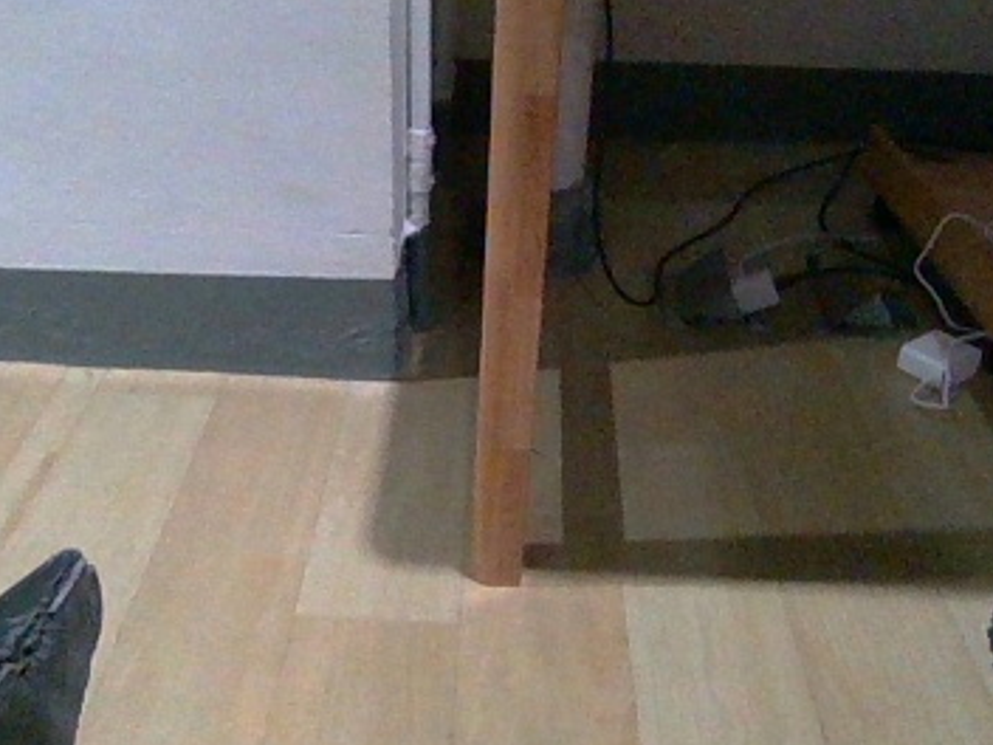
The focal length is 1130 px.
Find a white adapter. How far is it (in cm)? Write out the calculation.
Pixel: (937, 362)
Opposite edges: (907, 345), (968, 380)
Size in pixels = √((968 - 907)² + (380 - 345)²) = 70 px
True size ≈ 6.6 cm
Distance from the camera = focal length × true size / size in pixels = 1130 × 6.6 / 70 = 106.5 cm
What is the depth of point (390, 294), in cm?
108.2
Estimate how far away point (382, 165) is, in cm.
101.2
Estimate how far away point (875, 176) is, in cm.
141.0
